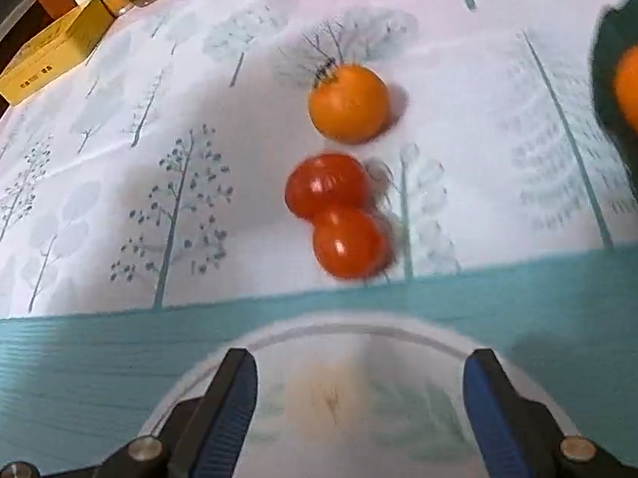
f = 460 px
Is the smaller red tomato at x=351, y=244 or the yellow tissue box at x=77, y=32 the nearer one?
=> The smaller red tomato
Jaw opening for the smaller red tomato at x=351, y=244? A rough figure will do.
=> Around 3 centimeters
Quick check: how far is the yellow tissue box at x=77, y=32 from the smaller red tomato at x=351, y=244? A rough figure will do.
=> Around 51 centimeters
